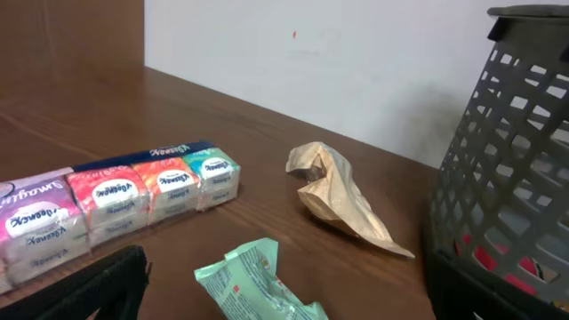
Input: To get to the beige packet at (331, 196), must the tissue pack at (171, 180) move right or left in the picture?
Output: Right
Input: Hey, in this wrist-cam shot, is the beige packet at (331, 196) down or up from the light green packet at (240, 281)?
Output: Up
Input: If the robot picked up the beige packet at (331, 196), which horizontal direction would it need to carry it to reach the light green packet at (240, 281)?
Output: Left
Input: Up or down: where is the tissue pack in the image relative to the light green packet at (240, 281)?
Output: Up
Input: Does a 10 cm forward stroke of the gripper leave the fingertips short of the beige packet at (331, 196)?
Output: Yes
Input: i'm wondering: would 4 cm forward take the fingertips past the light green packet at (240, 281)?
Output: No
Input: Would going 44 cm forward leave the gripper's fingertips short of the tissue pack?
Output: No
